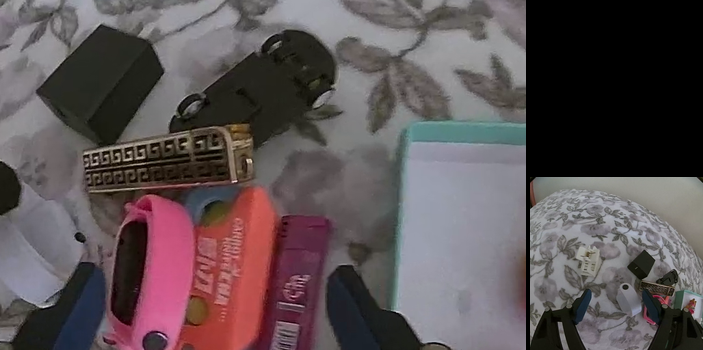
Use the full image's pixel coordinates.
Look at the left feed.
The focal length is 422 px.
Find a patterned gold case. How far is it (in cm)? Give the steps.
Position in the image: (168, 159)
Opposite edges: (166, 133), (170, 188)
Apparent size = sqrt((170 - 166)^2 + (188 - 133)^2) = 55 px
True size: about 2.0 cm
Depth = focal length * true size / apparent size = 422 * 2.0 / 55 = 15.3 cm
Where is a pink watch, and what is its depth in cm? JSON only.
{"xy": [147, 285], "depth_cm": 12.4}
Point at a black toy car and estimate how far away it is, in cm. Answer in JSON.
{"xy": [267, 81], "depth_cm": 16.8}
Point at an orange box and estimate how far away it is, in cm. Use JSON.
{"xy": [226, 279], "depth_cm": 14.4}
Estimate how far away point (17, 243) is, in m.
0.15
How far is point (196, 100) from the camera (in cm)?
17.1
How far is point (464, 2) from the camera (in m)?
0.19
